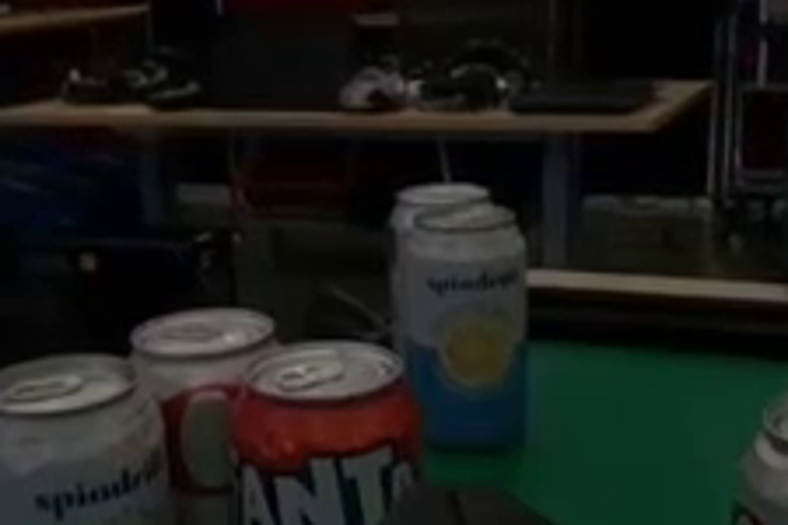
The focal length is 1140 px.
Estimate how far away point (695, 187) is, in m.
3.732
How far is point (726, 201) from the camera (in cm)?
355.1
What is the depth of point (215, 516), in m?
0.418
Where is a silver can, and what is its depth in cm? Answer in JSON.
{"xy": [201, 348], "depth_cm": 41.5}
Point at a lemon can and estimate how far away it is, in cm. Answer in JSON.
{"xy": [464, 351], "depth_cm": 58.9}
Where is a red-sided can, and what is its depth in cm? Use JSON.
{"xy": [323, 407], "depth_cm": 36.4}
